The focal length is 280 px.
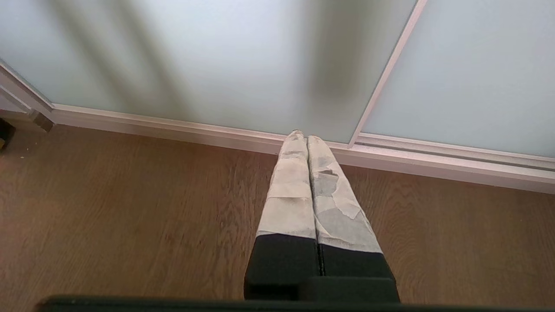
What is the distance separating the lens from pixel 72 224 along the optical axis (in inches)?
27.00

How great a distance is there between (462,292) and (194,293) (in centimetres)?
61.7

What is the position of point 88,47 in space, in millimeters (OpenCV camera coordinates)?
(-366, -212, 530)

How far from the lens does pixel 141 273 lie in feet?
2.106

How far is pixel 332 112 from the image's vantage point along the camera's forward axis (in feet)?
1.934

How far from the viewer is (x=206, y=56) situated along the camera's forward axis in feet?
1.654

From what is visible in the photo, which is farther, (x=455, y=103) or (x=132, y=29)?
(x=455, y=103)

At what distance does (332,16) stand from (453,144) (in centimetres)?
43.8

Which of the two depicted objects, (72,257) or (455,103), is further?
(72,257)

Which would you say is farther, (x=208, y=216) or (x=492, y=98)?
(x=208, y=216)

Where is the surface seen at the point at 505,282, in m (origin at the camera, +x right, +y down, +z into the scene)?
(0.538, 0.296, 0.651)

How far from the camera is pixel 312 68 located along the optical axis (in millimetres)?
485

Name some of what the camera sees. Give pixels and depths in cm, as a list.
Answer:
- bottom rail [173, 128]: 75.0 cm

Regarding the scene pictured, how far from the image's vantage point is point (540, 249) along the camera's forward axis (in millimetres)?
686

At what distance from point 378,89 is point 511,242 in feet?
1.828

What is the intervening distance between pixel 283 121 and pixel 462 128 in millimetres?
381

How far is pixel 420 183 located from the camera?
0.756 metres

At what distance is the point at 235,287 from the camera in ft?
2.073
